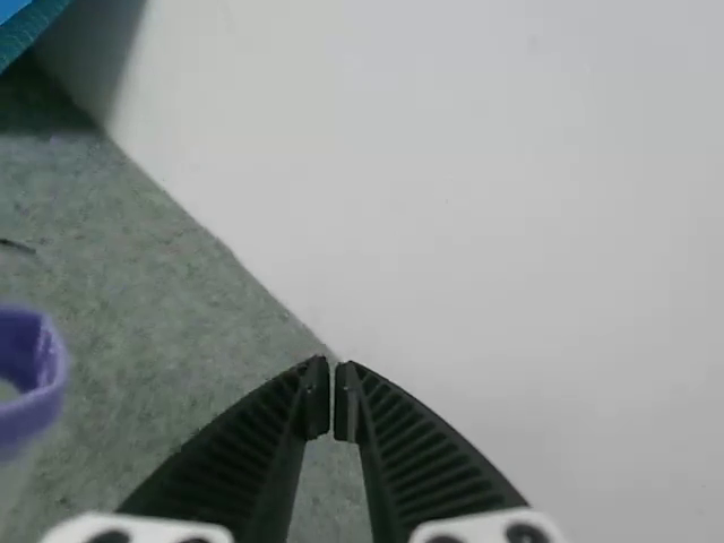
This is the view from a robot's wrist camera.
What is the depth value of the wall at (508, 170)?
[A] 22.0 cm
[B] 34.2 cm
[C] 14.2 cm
B
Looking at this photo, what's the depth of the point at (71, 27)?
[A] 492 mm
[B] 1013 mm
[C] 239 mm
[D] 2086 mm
A
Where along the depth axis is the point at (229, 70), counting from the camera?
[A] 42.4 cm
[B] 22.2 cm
A
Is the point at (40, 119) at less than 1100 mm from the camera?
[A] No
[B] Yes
B
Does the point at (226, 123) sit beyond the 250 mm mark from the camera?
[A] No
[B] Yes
B
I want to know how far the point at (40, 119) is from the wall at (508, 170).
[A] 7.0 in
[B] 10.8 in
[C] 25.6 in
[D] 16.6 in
D
